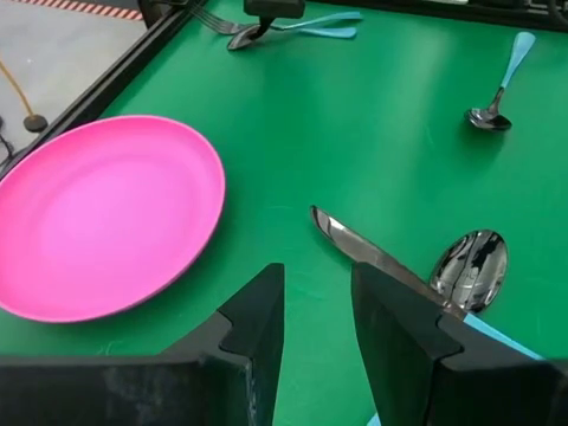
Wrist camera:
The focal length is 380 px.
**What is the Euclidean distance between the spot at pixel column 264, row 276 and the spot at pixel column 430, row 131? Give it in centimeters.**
Roughly 30.4cm

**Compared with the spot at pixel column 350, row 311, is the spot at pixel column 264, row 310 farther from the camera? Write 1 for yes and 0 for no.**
0

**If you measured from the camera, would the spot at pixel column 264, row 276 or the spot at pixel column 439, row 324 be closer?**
The spot at pixel column 439, row 324

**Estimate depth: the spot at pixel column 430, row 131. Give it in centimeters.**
Roughly 34.9cm

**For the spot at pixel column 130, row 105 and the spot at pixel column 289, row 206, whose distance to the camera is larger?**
The spot at pixel column 130, row 105

